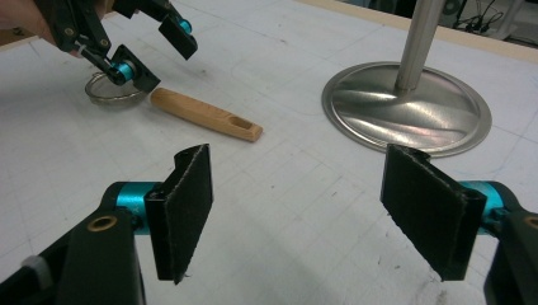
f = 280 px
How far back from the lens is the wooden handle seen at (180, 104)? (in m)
0.257 metres.
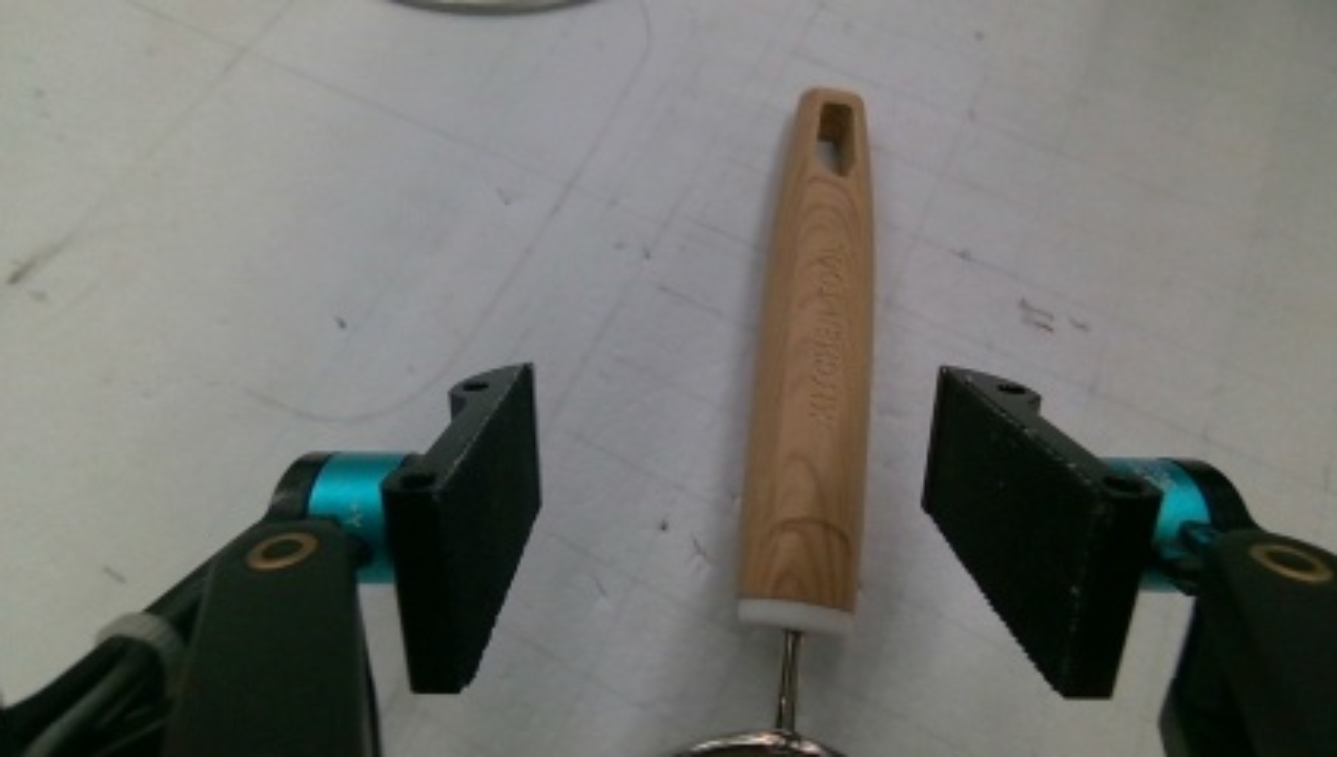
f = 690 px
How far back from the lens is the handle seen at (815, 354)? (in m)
0.132 metres.
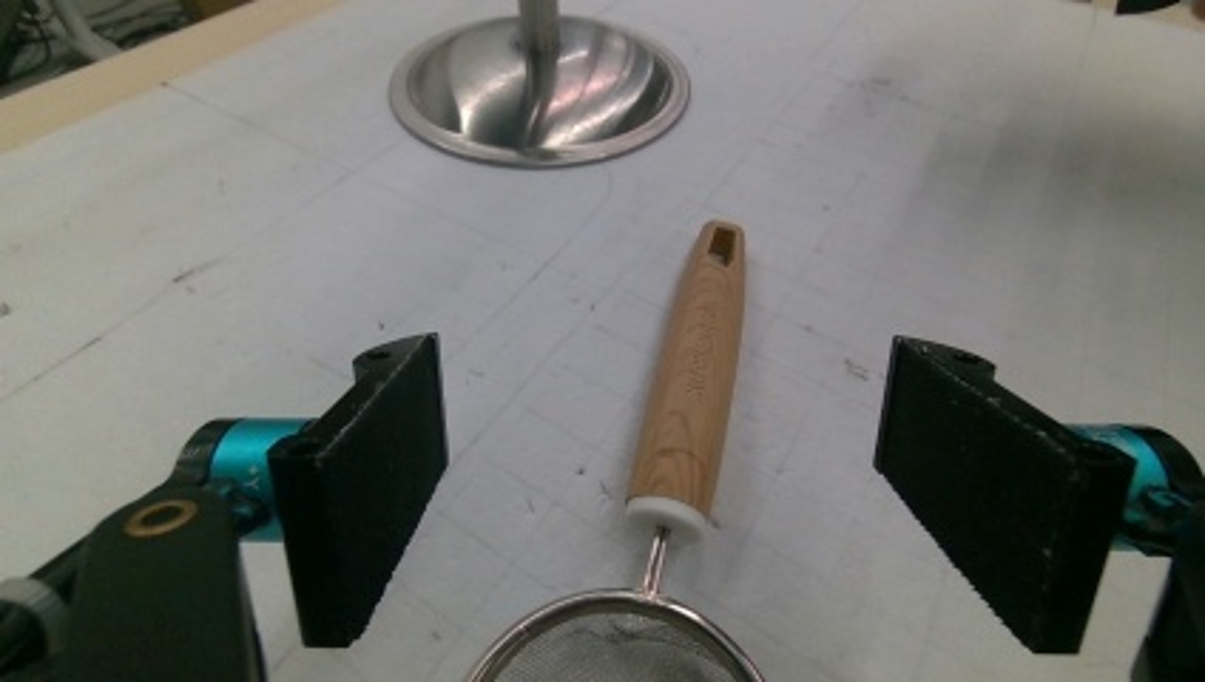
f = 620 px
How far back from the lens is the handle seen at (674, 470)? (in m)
0.153 metres.
